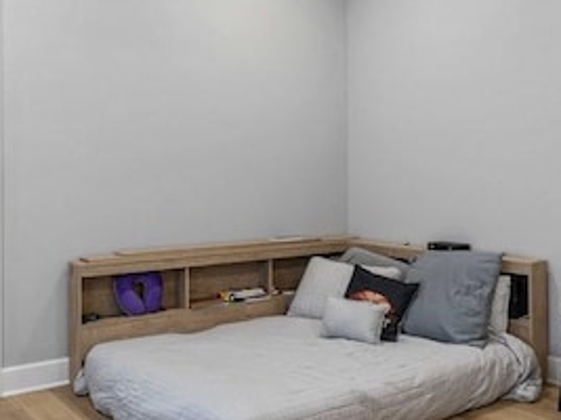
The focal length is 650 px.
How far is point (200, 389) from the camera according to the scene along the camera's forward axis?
2.71 meters

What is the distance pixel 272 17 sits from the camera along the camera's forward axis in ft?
14.7

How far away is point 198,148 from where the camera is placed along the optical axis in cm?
416

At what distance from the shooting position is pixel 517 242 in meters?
3.82

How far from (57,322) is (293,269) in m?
1.62

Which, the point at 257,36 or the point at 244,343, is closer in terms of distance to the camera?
the point at 244,343

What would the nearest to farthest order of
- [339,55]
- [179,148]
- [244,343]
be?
1. [244,343]
2. [179,148]
3. [339,55]

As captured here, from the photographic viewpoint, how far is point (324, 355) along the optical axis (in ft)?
10.6

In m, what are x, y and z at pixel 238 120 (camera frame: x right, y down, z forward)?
(-0.29, -0.60, 4.36)

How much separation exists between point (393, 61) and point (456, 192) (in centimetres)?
104

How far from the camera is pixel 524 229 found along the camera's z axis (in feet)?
12.4

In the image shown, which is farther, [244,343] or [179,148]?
[179,148]

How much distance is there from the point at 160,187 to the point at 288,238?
1.02 meters

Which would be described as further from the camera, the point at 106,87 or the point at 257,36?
the point at 257,36

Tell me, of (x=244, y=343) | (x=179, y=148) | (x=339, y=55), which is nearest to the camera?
(x=244, y=343)

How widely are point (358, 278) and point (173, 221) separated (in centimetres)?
119

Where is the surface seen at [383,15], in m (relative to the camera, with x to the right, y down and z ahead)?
(0.72, -1.37, 4.57)

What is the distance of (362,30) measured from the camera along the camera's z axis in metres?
4.74

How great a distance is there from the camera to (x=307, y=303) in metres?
4.04

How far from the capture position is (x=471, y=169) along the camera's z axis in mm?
4047

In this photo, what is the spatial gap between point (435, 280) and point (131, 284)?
5.66 ft

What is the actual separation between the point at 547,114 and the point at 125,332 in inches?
104

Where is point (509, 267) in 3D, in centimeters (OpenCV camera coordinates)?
(129, 32, 373)
